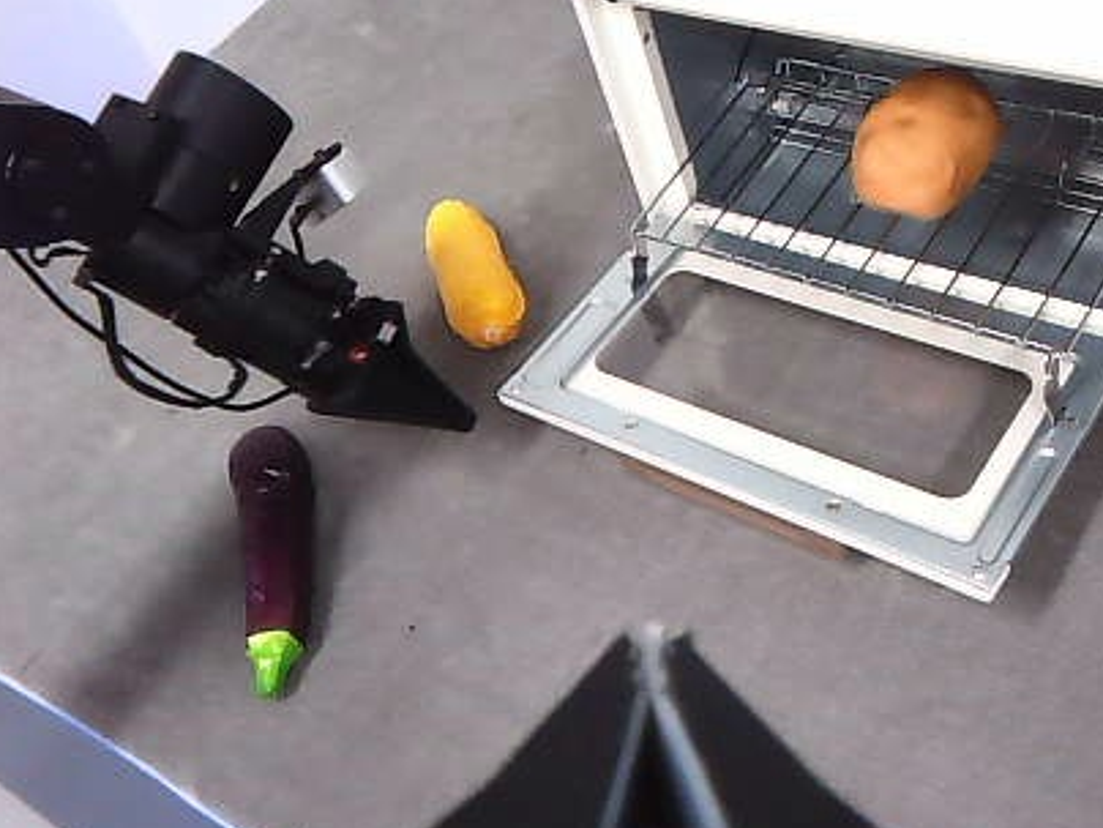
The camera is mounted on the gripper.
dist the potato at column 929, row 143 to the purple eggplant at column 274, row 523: 39.7 cm.
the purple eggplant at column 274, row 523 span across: 3.5 cm.
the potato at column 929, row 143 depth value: 58.7 cm.
